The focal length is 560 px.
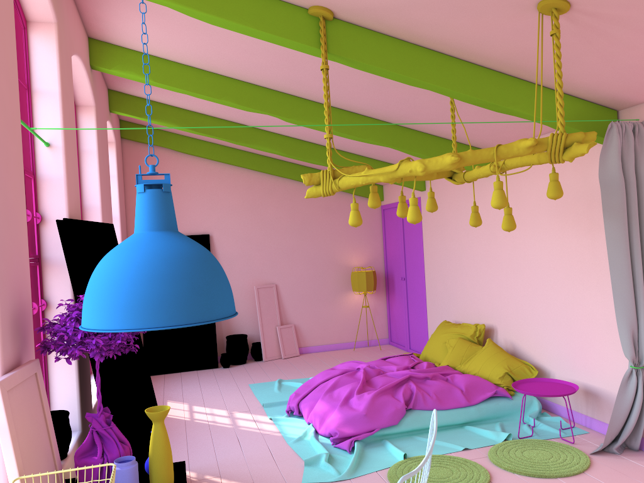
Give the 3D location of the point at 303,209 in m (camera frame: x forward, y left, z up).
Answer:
(9.94, 0.33, 0.69)

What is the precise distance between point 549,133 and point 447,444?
326cm

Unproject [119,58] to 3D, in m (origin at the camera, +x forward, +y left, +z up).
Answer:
(5.65, 2.06, 1.92)

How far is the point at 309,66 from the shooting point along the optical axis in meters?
5.20

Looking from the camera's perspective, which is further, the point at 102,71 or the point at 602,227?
the point at 102,71

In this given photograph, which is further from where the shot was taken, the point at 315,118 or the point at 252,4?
the point at 315,118

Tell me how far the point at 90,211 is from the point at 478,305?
189 inches

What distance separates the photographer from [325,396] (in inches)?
236

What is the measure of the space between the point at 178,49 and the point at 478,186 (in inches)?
155

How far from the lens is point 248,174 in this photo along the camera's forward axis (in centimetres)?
968

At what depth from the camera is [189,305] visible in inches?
68.6

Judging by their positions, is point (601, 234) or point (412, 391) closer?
point (601, 234)

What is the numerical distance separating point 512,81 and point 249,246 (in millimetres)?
5998

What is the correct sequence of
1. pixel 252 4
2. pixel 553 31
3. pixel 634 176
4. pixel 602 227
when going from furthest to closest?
pixel 602 227, pixel 634 176, pixel 252 4, pixel 553 31

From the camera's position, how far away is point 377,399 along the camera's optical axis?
18.1 feet

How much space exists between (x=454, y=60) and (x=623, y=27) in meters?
1.23

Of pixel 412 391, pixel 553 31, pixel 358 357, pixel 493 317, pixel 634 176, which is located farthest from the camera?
pixel 358 357

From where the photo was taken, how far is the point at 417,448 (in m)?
5.13

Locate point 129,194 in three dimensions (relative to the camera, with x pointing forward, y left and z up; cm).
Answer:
(917, 317, 89)

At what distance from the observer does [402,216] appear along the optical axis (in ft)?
14.2

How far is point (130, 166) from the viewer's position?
9180mm

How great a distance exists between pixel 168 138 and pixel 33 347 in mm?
6980

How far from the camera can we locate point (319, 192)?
13.6 ft
